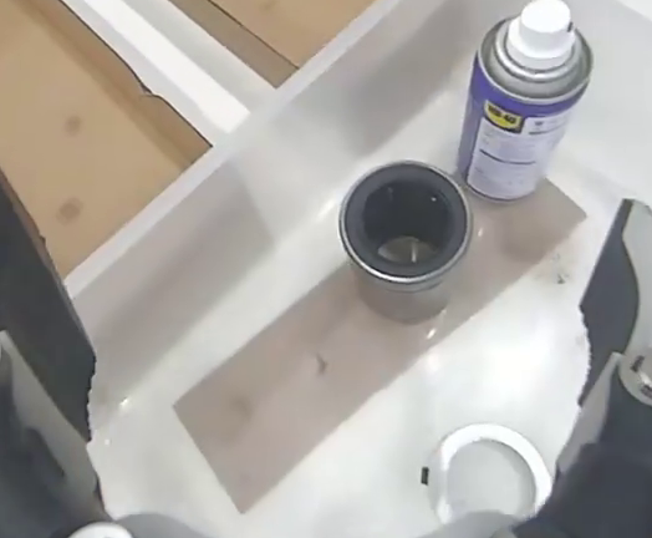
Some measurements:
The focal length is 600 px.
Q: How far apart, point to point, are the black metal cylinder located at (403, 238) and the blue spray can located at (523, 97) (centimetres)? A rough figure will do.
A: 8
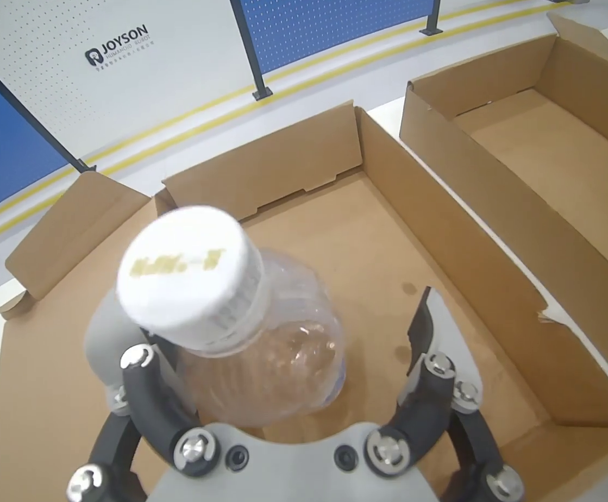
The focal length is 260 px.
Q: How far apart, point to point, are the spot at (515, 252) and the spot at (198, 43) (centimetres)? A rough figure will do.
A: 216
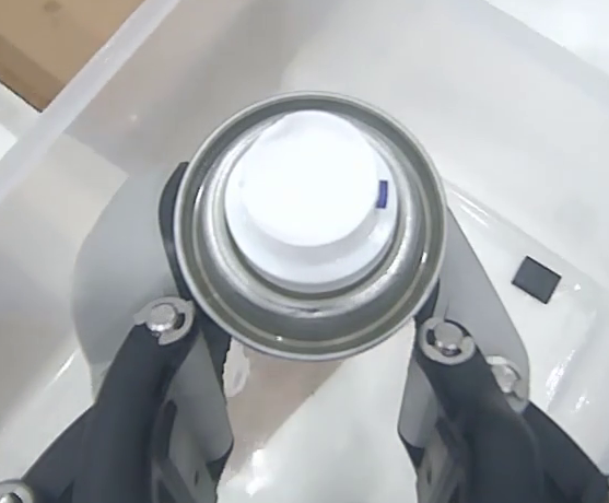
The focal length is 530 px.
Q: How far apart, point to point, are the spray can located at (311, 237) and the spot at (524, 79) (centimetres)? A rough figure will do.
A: 10
